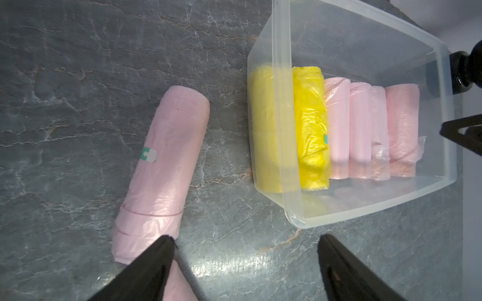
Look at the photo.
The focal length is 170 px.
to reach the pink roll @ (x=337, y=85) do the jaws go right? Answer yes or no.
yes
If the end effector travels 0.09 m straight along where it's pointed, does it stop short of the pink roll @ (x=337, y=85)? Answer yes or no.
yes
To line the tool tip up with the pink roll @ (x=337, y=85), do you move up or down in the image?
up
